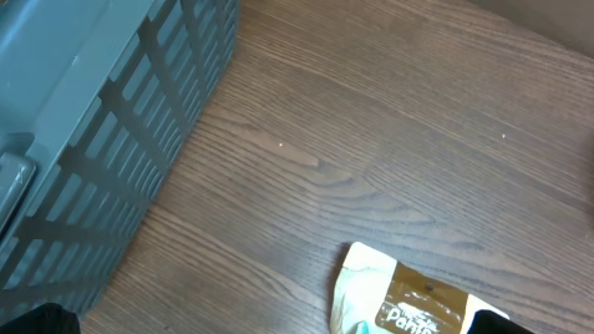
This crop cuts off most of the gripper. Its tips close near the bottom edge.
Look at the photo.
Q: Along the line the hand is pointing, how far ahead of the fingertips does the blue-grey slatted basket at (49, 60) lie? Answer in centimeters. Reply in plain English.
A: To be level with the blue-grey slatted basket at (49, 60), the gripper must still advance 36.3cm.
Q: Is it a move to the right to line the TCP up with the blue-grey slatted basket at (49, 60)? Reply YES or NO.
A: NO
